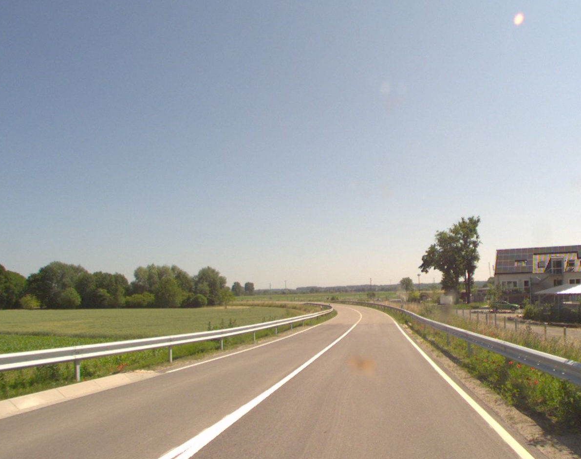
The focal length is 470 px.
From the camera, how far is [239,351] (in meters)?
16.6

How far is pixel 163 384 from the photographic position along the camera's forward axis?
961 cm

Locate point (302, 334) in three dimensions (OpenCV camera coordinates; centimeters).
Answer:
(76, 560, 2510)

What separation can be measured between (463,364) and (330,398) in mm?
5037

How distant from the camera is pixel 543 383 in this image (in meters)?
6.63

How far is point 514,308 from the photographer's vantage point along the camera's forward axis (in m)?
66.0

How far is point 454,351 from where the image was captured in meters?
14.1

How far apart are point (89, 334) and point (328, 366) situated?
48492mm

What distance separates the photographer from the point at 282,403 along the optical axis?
699 cm

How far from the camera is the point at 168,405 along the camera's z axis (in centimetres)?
741

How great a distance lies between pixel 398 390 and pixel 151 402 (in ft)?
13.7

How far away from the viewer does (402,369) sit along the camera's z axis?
10.4 meters

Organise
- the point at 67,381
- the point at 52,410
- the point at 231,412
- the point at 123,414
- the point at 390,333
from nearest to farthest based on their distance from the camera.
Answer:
1. the point at 231,412
2. the point at 123,414
3. the point at 52,410
4. the point at 67,381
5. the point at 390,333

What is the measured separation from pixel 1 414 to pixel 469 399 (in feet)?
24.0

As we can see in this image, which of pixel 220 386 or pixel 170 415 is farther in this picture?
pixel 220 386

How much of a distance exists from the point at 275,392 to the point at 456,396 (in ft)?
10.0

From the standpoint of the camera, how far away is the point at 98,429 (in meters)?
6.11

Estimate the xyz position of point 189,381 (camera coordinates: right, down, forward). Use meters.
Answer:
(-2.05, 3.15, 9.84)

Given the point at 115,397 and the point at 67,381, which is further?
the point at 67,381

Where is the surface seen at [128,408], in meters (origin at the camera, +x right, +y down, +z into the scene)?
(-2.46, 2.75, 7.36)

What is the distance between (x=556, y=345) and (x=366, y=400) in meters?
7.40

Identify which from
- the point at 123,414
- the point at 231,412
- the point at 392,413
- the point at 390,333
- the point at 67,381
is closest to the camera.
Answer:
the point at 392,413

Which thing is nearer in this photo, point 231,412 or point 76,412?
point 231,412
